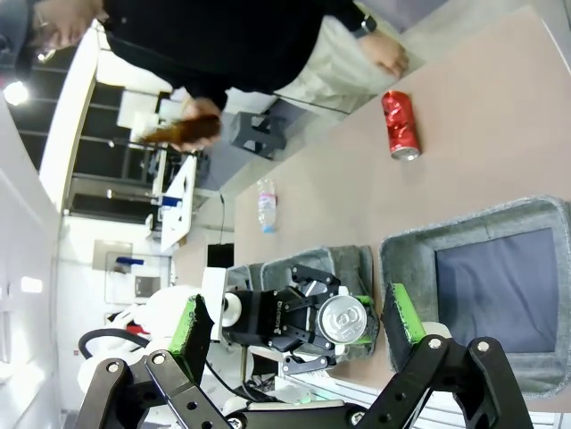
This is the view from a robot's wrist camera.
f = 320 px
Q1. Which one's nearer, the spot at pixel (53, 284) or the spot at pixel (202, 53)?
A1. spot at pixel (202, 53)

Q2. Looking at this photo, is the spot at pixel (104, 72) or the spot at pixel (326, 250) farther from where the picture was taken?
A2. spot at pixel (104, 72)

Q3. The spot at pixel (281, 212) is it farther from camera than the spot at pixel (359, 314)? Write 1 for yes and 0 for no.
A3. 1

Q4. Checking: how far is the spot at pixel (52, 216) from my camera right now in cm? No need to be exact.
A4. 441

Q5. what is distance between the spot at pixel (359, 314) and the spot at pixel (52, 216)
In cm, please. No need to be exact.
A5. 568

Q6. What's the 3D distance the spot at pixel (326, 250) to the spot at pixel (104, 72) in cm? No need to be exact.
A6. 664

